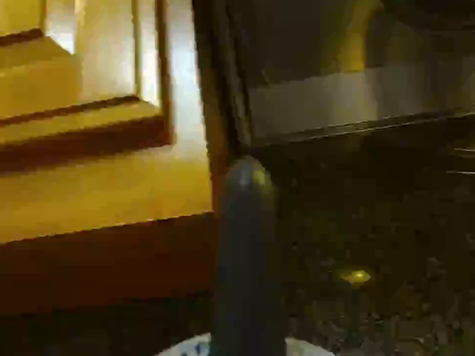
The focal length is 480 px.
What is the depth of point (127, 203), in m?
0.292
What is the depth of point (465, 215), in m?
0.546
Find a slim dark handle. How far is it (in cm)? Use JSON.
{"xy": [246, 347], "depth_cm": 10.1}
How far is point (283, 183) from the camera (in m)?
0.582
